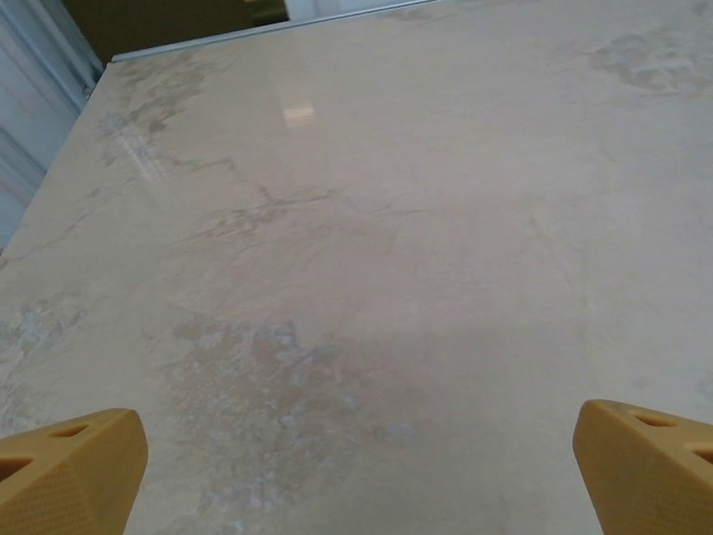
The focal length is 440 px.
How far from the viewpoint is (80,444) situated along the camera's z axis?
0.246ft

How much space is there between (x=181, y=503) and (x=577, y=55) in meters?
0.398

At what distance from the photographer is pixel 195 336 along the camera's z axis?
24.4cm

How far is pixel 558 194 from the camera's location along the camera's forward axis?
260 mm

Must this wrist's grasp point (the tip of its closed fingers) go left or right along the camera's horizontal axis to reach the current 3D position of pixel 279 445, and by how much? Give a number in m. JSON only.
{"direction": "left", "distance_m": 0.035}

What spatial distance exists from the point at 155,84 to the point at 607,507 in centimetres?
47.4

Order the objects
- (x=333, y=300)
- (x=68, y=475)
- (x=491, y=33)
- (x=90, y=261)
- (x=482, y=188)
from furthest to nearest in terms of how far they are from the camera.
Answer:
(x=491, y=33), (x=90, y=261), (x=482, y=188), (x=333, y=300), (x=68, y=475)

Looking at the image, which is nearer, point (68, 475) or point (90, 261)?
point (68, 475)

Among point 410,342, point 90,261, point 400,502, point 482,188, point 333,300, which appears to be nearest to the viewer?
point 400,502

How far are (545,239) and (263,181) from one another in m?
0.191

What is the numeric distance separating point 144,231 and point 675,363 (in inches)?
12.50

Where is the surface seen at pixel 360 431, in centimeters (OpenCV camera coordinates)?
(0.4, 7.7, 19.9)

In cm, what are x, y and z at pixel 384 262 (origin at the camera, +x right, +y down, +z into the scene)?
(1.9, -0.1, 25.2)

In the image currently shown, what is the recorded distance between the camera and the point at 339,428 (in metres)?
0.202

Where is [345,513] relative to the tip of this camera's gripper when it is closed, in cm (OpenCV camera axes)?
(-0.3, 7.0, 8.7)

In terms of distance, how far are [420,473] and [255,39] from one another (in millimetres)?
430

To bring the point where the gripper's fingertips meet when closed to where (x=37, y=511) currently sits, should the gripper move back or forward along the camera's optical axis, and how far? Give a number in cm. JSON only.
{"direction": "back", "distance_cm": 2.8}

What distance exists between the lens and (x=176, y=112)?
38.6cm

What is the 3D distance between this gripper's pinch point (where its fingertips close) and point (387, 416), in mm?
114

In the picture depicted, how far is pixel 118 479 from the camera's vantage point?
0.280ft

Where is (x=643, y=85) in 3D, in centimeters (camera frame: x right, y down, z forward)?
(20.6, -12.7, 30.4)

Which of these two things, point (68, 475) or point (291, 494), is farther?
point (291, 494)

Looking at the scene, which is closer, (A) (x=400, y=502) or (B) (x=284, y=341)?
(A) (x=400, y=502)

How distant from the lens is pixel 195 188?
319mm

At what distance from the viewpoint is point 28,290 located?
288mm

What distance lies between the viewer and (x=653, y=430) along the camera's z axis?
0.244 ft

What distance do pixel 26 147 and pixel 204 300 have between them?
1.031 ft
